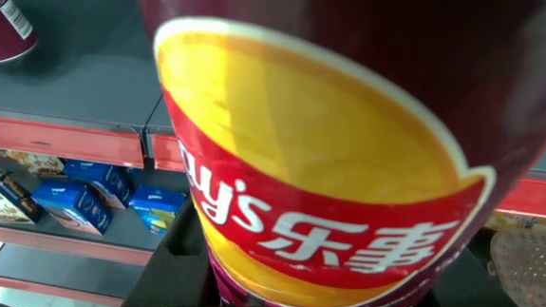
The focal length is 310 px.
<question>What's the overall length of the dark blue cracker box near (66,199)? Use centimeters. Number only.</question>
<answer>15.9</answer>
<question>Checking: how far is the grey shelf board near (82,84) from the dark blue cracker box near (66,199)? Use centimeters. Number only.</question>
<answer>32.4</answer>
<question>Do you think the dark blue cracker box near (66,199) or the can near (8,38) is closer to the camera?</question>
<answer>can</answer>
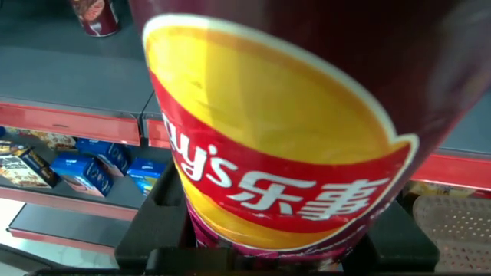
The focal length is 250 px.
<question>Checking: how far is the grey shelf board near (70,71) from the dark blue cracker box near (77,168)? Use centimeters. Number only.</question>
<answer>30.4</answer>
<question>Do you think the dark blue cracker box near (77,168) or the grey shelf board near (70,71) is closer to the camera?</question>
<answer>grey shelf board</answer>
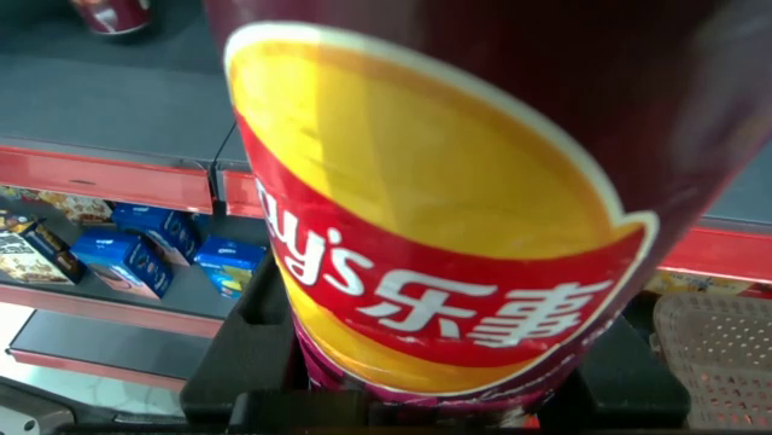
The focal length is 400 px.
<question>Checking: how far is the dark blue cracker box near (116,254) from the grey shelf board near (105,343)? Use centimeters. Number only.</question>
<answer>60.5</answer>
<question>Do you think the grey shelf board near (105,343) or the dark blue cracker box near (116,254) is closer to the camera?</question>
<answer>dark blue cracker box</answer>
